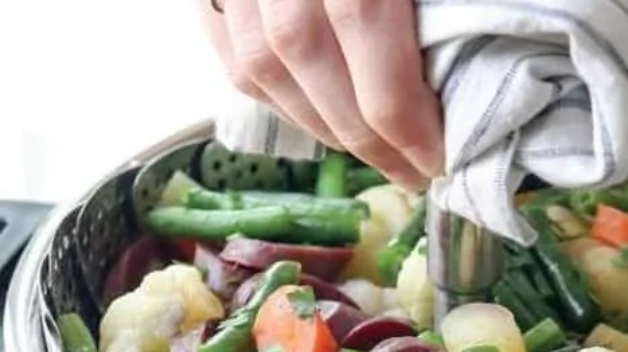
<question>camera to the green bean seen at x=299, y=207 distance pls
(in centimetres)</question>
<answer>77.8 centimetres</answer>
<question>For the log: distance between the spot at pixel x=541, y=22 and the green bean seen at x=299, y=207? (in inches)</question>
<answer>6.2 inches</answer>
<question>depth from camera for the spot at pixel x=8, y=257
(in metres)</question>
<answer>0.751 metres</answer>
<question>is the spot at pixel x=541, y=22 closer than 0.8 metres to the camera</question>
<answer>Yes</answer>
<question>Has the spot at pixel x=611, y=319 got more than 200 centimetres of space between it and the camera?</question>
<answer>No</answer>
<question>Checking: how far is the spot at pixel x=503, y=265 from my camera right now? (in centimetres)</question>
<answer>75.1 centimetres</answer>
